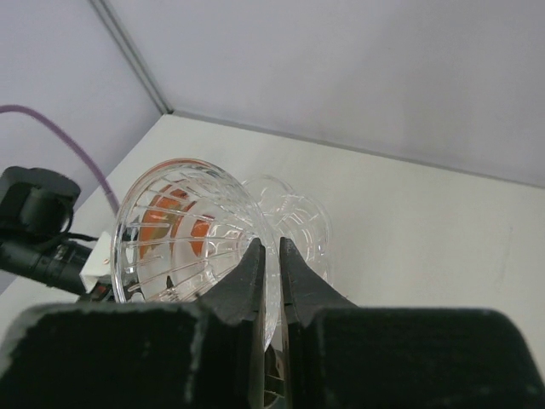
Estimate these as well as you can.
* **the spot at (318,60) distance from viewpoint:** 59.2 cm
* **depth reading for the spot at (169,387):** 3.0 cm
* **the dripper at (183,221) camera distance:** 19.1 cm
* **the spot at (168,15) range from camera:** 67.9 cm
